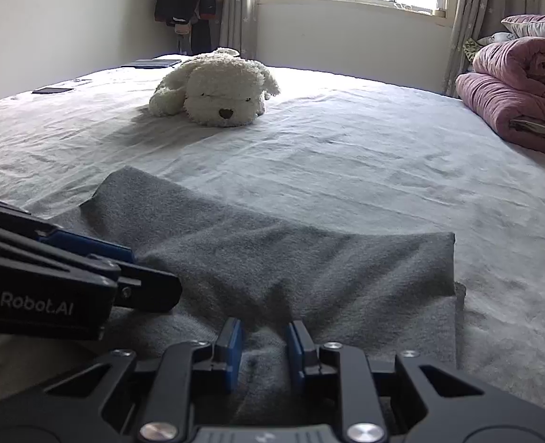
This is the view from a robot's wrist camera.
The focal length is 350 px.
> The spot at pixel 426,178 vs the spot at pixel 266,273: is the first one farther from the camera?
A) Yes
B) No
A) Yes
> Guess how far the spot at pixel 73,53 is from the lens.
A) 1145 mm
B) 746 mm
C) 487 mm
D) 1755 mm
D) 1755 mm
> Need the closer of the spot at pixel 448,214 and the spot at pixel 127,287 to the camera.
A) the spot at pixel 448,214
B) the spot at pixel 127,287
B) the spot at pixel 127,287
